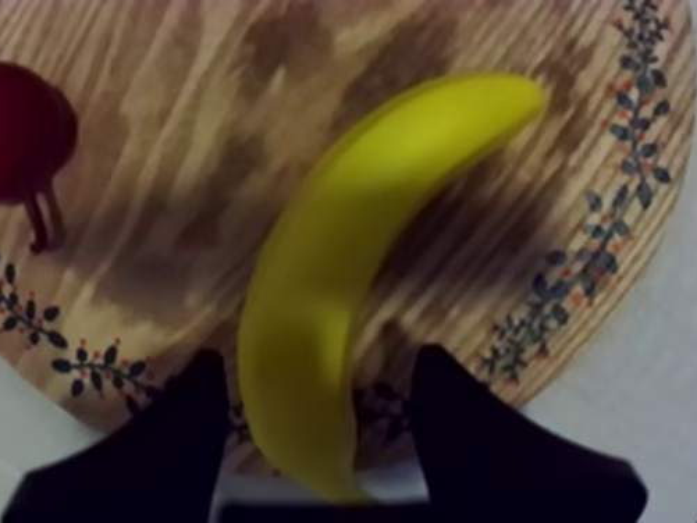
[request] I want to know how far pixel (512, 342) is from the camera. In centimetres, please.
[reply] About 18.5 cm.
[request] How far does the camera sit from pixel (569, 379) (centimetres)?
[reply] Approximately 19.7 cm.
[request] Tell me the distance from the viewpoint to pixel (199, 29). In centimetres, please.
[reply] Roughly 18.2 cm.
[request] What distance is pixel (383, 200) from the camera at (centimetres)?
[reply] 15.6 cm.
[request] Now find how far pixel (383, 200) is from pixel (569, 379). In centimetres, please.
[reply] It comes to 10.9 cm.
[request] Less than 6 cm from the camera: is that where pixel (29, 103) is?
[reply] No
